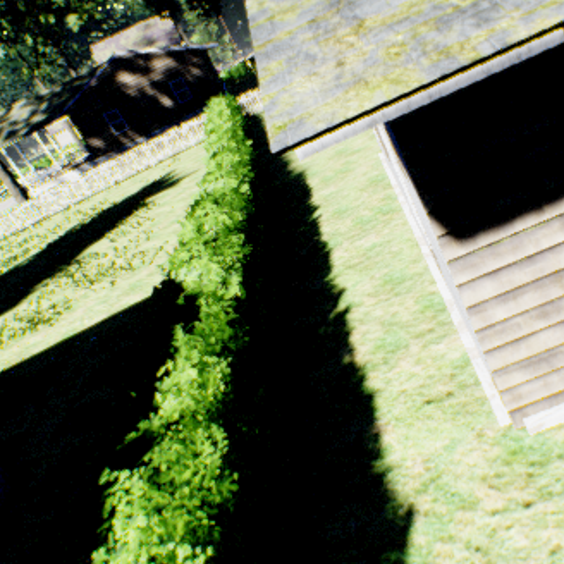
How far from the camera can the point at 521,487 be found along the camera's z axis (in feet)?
14.9

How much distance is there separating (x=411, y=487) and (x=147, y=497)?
2419 millimetres

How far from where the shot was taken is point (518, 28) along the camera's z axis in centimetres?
227

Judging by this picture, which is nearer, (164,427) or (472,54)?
(472,54)

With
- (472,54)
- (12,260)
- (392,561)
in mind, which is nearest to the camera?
(472,54)

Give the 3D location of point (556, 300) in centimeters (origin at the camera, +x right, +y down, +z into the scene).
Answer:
(227, 15, 429)

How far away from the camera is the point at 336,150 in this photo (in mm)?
16850

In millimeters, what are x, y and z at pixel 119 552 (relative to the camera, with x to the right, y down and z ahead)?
(-999, 1708, 3830)

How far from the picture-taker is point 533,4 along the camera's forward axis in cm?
234

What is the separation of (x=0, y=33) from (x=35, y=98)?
18489mm

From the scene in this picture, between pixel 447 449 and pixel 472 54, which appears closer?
pixel 472 54

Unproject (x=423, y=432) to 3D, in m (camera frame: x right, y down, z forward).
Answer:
(1.48, 1.52, 5.60)

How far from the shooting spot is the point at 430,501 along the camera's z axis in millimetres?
4914

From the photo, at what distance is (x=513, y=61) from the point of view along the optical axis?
2361 mm

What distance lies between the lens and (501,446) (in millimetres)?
4979

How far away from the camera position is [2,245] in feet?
105

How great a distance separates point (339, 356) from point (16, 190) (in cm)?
3075

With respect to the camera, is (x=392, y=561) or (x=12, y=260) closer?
(x=392, y=561)

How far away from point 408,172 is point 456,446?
278 centimetres

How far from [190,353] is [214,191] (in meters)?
5.50

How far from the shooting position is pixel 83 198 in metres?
32.4

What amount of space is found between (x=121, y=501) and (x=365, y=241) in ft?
22.6

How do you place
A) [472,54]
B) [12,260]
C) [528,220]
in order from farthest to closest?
[12,260]
[528,220]
[472,54]
